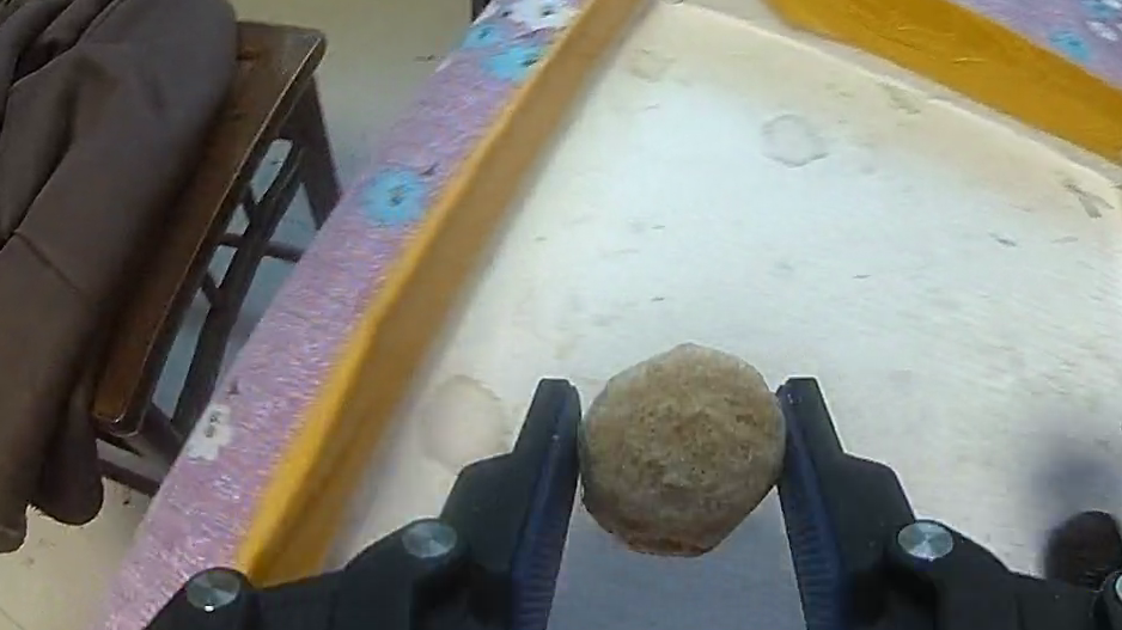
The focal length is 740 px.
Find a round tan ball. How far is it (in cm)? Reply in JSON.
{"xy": [678, 445], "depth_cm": 9.8}
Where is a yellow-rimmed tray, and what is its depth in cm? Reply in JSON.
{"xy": [937, 8], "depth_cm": 26.3}
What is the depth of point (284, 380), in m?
0.165
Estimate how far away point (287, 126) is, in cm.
65.9
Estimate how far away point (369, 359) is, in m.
0.131
